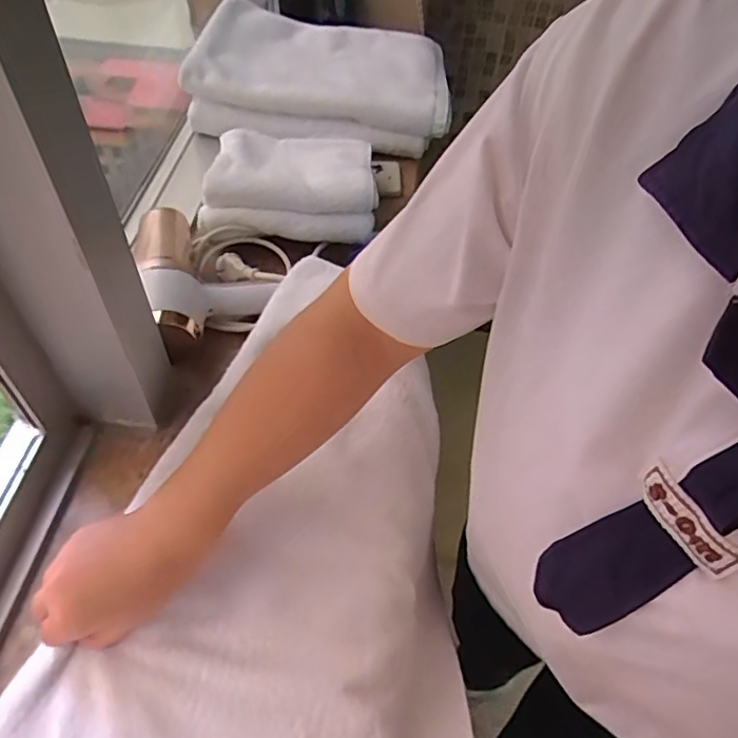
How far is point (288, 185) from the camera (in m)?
0.721
